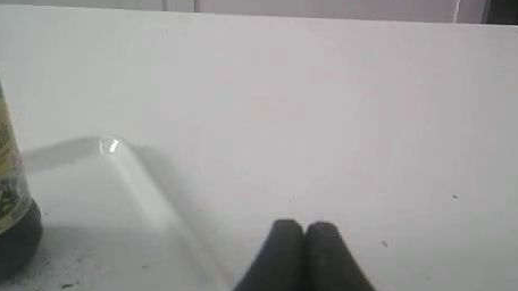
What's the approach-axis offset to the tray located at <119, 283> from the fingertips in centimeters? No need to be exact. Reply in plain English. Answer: 18 cm or so.
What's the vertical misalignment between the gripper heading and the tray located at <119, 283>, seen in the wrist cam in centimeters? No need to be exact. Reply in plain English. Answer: Go 14 cm down.
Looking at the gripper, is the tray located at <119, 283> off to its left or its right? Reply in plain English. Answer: Looks like left.
